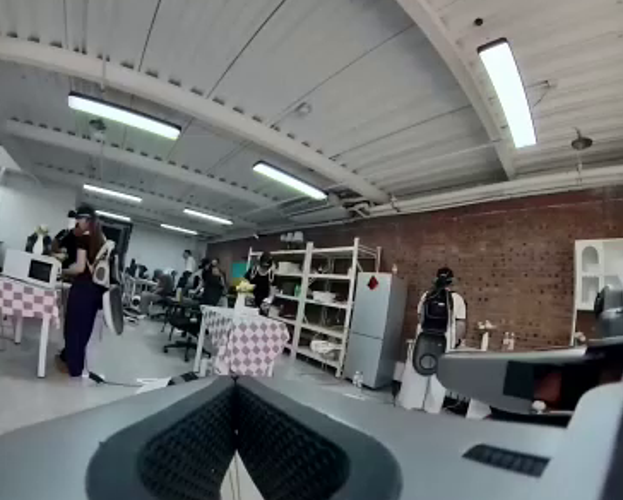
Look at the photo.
(1) So how far away from us is the surface at (189, 86) in this picture? Reply in plain English.
Solution: Looking through the camera, the surface at (189, 86) is about 2.10 m away.
(2) The surface at (180, 136) — depth? Reply in plain English.
Solution: The range from the camera to the surface at (180, 136) is 3.00 m.
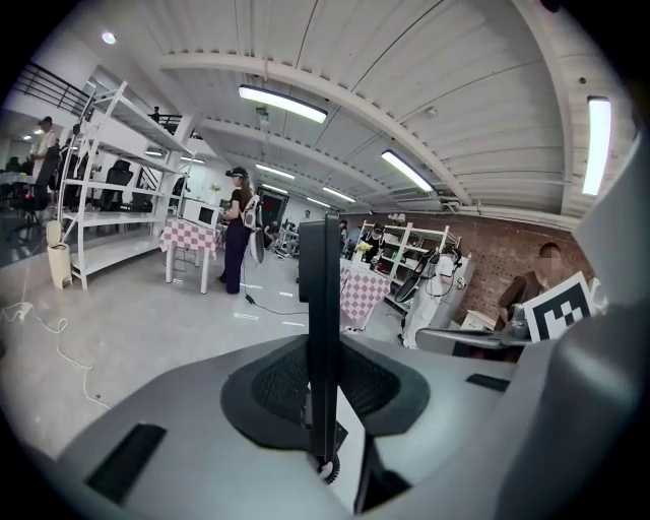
(3) So how far away from us is the surface at (290, 215) in this picture? Reply in plain English.
Solution: Looking through the camera, the surface at (290, 215) is about 4.96 m away.
(4) The surface at (201, 272) — depth? Reply in plain English.
Solution: The range from the camera to the surface at (201, 272) is 1.97 m.
